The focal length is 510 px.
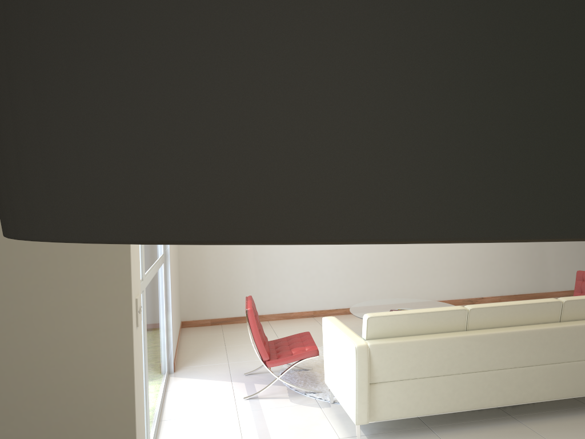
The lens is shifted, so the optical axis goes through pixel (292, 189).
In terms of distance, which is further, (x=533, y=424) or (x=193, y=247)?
(x=193, y=247)

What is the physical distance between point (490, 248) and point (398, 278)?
1.68 m

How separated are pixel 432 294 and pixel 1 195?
8.49 metres

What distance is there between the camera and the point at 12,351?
1.71 metres

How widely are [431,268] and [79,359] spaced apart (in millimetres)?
7131

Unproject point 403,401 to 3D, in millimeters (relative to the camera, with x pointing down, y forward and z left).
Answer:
(1521, 3631, -794)

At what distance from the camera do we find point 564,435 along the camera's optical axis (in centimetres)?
362

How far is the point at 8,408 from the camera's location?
170 cm

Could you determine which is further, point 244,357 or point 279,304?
point 279,304

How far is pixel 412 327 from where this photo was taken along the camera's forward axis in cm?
366

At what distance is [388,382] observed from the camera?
3.59 m

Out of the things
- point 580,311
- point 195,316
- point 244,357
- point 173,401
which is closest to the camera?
point 580,311

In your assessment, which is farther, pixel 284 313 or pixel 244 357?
pixel 284 313

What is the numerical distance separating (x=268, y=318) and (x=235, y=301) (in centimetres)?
57

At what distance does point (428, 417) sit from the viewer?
13.2ft

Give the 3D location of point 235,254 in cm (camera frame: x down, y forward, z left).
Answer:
(97, 763, 86)

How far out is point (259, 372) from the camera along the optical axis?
17.3 feet

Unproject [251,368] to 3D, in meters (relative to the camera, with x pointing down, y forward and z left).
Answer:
(1.92, 5.41, 0.44)

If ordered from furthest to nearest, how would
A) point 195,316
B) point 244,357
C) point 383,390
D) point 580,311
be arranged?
point 195,316 > point 244,357 > point 580,311 > point 383,390

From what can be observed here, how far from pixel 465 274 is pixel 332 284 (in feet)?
7.39

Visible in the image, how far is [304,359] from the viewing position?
461 cm

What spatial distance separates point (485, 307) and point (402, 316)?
651 millimetres

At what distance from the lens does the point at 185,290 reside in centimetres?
748
